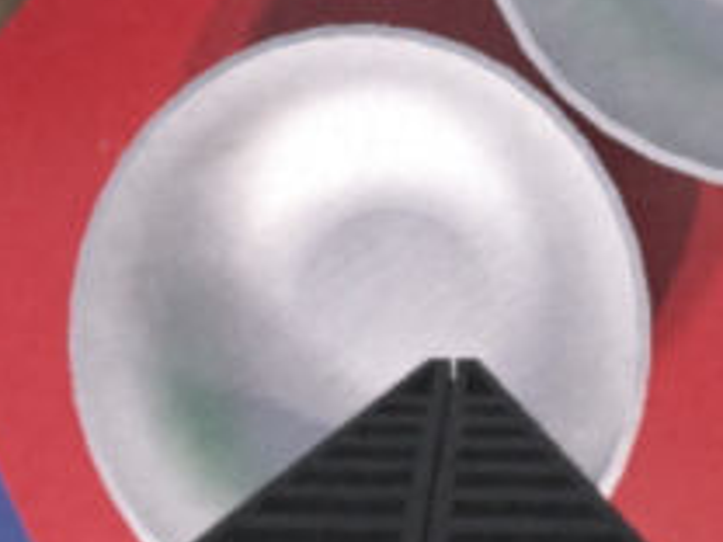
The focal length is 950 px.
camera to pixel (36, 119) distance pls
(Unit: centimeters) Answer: 33.0 centimeters
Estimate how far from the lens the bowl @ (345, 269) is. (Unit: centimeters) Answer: 28.9 centimeters
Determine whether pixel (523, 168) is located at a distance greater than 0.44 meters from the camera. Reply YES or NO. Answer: NO
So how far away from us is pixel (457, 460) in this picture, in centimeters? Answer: 14.2 centimeters
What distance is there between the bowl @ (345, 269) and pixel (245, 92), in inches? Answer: 2.4 inches
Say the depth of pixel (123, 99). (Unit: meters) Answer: 0.318 meters
